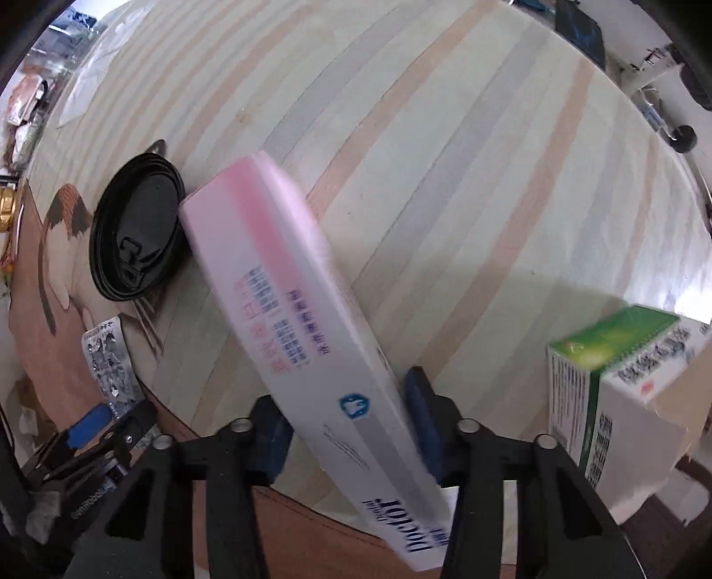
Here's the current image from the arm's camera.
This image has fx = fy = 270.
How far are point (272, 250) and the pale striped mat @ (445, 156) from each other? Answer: Around 87 mm.
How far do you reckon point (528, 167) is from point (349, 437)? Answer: Around 142 mm.
